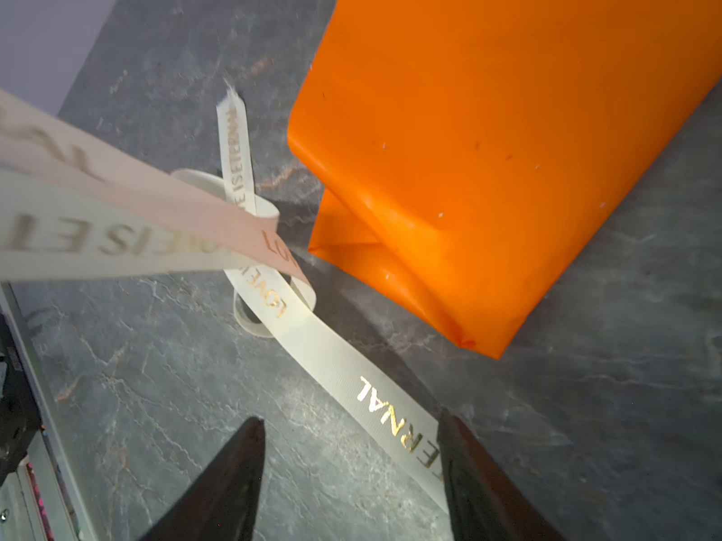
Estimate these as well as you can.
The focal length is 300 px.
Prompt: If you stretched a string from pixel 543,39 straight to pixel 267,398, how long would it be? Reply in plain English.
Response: Roughly 20.7cm.

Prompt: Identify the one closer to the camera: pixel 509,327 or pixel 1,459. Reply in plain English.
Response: That would be pixel 509,327.

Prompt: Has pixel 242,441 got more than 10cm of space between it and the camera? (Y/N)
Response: N

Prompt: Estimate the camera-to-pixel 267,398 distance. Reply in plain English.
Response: It's roughly 18.0cm from the lens.

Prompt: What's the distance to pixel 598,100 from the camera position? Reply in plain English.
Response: It's 10.5cm away.

